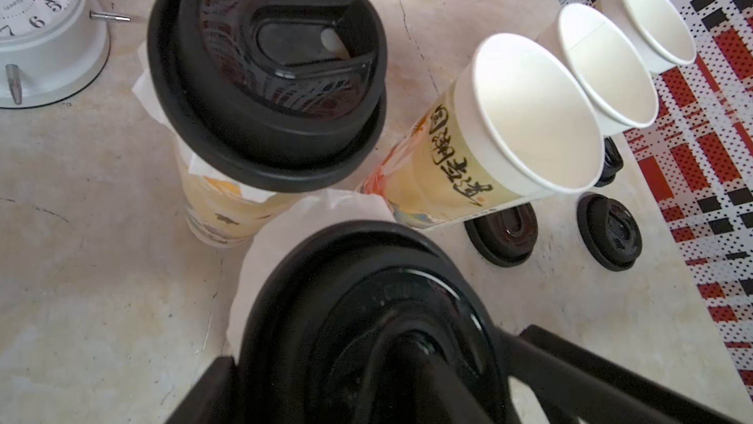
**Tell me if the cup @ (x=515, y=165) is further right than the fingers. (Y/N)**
Y

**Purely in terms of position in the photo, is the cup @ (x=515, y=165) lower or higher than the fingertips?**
higher

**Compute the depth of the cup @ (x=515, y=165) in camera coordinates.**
0.160 m

